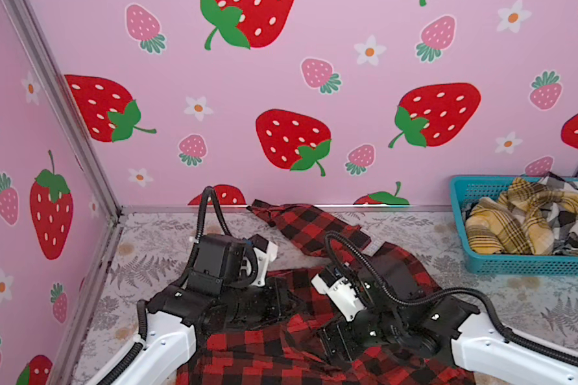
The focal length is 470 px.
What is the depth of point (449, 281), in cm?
109.3
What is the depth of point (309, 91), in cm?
101.6
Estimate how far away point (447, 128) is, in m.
1.096
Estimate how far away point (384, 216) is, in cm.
122.7
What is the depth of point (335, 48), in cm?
95.3
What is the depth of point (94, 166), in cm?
113.2
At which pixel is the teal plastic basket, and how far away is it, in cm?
(547, 224), 106.9 cm
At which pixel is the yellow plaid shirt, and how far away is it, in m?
(528, 219), 1.077 m
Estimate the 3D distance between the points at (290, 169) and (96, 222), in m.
0.519
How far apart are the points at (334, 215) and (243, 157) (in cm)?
27.2
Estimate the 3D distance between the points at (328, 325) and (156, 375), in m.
0.281
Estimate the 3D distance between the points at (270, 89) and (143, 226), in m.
0.480
